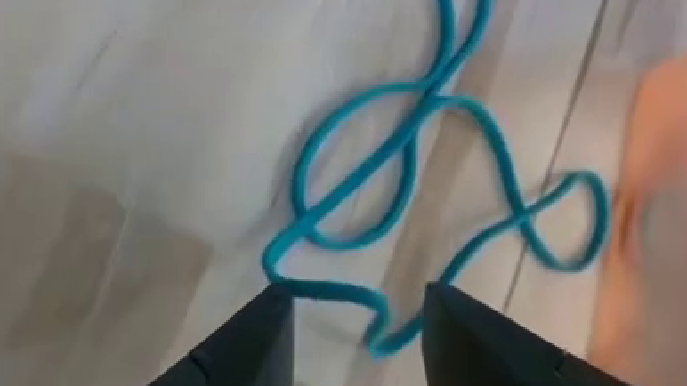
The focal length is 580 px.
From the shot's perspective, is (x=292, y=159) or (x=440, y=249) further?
(x=440, y=249)

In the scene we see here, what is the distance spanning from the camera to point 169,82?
111mm

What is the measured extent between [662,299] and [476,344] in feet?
0.395

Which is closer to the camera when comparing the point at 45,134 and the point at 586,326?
the point at 45,134

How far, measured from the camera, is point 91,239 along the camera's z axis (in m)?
0.103

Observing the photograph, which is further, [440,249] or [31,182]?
[440,249]

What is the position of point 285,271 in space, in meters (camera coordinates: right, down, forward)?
(-0.013, 0.017, 0.126)

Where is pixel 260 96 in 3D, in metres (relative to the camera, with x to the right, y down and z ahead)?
(-0.018, -0.020, 0.122)

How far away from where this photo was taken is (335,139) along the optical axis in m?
0.133

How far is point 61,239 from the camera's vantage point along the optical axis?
100mm

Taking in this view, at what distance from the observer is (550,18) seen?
0.177m

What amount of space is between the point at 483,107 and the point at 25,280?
11.8 centimetres

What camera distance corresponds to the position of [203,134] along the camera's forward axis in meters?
0.115

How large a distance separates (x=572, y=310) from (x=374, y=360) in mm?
78

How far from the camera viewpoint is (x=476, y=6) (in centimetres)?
15.9

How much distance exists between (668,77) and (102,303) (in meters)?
0.185

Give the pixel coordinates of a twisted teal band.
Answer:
(406, 200)

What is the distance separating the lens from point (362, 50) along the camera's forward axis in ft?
0.450
